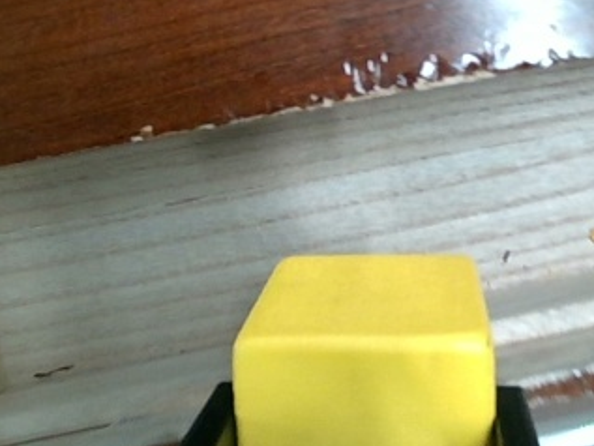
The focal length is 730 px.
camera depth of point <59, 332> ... 290 millimetres
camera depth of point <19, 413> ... 266 millimetres
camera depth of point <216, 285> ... 283 millimetres
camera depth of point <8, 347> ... 293 millimetres
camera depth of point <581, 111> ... 262 millimetres
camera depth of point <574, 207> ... 266 millimetres
